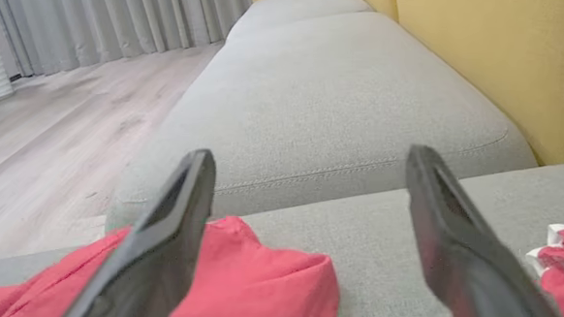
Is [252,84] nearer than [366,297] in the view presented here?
No

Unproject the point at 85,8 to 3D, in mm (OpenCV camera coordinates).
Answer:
(-1477, -1133, 3588)

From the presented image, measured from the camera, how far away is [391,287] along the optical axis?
305mm

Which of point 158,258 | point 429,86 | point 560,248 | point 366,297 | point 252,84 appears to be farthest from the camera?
point 252,84

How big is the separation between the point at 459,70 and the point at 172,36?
3110 millimetres

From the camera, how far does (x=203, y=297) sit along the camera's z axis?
0.904 feet

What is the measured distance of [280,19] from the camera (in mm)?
1644

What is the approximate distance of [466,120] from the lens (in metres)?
0.610

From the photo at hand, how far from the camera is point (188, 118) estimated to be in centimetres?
79.0

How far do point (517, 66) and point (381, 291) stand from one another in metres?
0.465

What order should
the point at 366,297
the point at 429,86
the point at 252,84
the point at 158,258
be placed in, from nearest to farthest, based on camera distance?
the point at 158,258 → the point at 366,297 → the point at 429,86 → the point at 252,84

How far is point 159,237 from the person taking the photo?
3.37 inches

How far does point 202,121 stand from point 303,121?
0.586ft

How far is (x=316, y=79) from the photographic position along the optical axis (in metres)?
0.810

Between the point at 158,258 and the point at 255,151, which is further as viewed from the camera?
the point at 255,151

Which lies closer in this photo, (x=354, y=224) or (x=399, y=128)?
(x=354, y=224)

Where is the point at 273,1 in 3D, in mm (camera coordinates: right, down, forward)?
(-41, -766, 2289)

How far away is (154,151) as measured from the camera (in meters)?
0.703

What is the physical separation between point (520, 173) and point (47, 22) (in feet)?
12.871

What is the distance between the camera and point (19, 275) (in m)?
0.431

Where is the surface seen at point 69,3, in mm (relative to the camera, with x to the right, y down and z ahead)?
(-1596, -1166, 3577)

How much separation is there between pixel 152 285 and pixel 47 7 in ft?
13.416

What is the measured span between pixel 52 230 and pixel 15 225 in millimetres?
156
